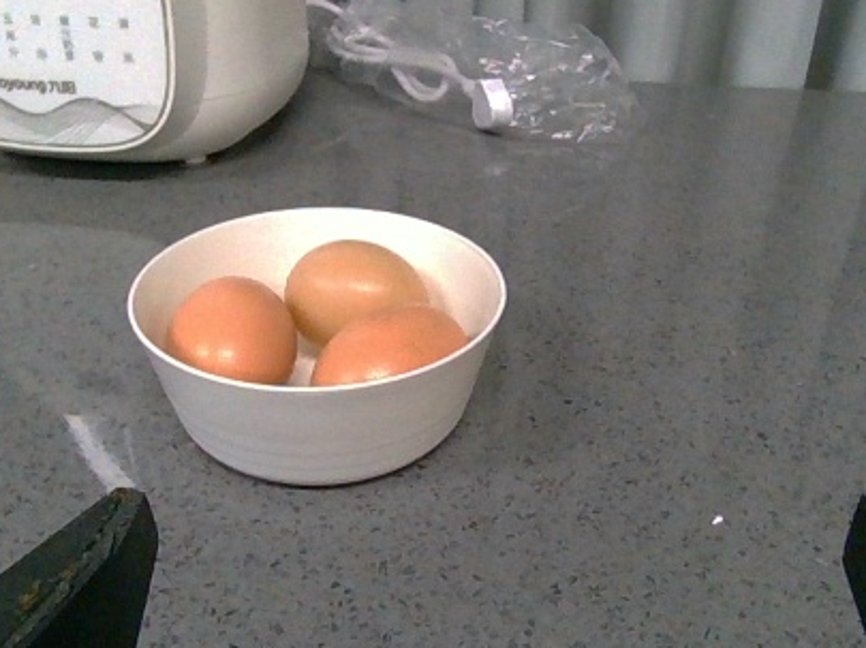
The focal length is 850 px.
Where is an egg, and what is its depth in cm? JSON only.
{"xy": [232, 330], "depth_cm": 26.0}
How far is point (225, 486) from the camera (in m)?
0.259
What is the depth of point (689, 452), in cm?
27.7
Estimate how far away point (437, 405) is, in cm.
24.7
